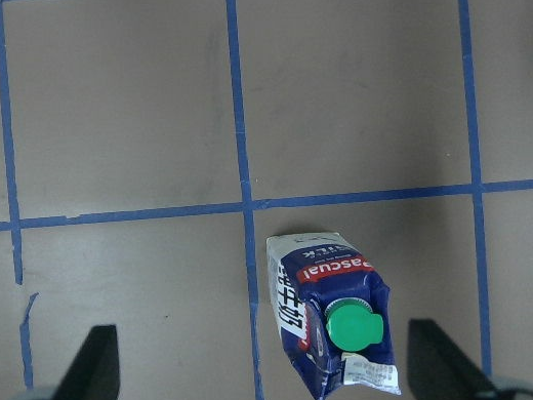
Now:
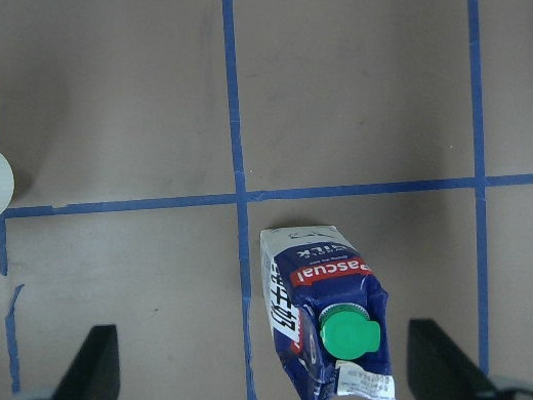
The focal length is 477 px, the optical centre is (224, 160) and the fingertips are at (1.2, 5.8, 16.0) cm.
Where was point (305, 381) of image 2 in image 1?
[313, 373]
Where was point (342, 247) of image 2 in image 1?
[346, 248]
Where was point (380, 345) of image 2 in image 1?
[383, 336]
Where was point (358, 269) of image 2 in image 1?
[361, 266]
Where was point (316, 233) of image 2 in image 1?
[320, 237]
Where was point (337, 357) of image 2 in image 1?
[343, 349]
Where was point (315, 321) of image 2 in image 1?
[321, 315]
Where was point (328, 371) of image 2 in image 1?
[334, 363]
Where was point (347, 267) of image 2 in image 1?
[351, 264]
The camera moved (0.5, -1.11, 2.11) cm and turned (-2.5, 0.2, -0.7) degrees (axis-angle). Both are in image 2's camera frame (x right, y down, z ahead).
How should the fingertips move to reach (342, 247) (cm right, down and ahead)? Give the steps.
In image 1: (346, 248)
Lens distortion: small
With the camera's turn undone = (346, 248) rotated by (2.5, -0.2, 0.7) degrees = (342, 228)
Disparity in y = 228 − 247 = -19 px
Pixels from centre = 228 − 160 = 68 px
Depth = (focal length × move down − pixels from centre × move ahead) / disparity = (477 × (-1.11) − 68 × 2.11) / (-19) = (-529.47 − 143.48) / (-19) = -672.95 / (-19) = 35.4 cm
Right of the camera = (x − centre x) × depth / focal length = (342 − 224) × 35.4 / 477 = 8.8 cm
Down from the camera = (y − centre y) × depth / focal length = (247 − 160) × 35.4 / 477 = 6.5 cm
From the fingertips = (right, down, depth) − fingertips = (8.8, 6.5, 35.4) − (1.2, 5.8, 16.0) = (7.6, 0.7, 19.4) cm
If I closed now, would that point be between the fingertips? no
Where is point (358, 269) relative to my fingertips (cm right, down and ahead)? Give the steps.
In image 1: (361, 266)
Lens distortion: small
With the camera's turn undone = (361, 266) rotated by (2.5, -0.2, 0.7) degrees = (357, 246)
Disparity in y = 246 − 269 = -23 px
Pixels from centre = 246 − 160 = 86 px
Depth = (focal length × move down − pixels from centre × move ahead) / disparity = (477 × (-1.11) − 86 × 2.11) / (-23) = (-529.47 − 181.46) / (-23) = -710.93 / (-23) = 30.9 cm
Right of the camera = (x − centre x) × depth / focal length = (358 − 224) × 30.9 / 477 = 8.7 cm
Down from the camera = (y − centre y) × depth / focal length = (269 − 160) × 30.9 / 477 = 7.1 cm
From the fingertips = (right, down, depth) − fingertips = (8.7, 7.1, 30.9) − (1.2, 5.8, 16.0) = (7.5, 1.3, 14.9) cm
If I closed now, would that point be between the fingertips? no
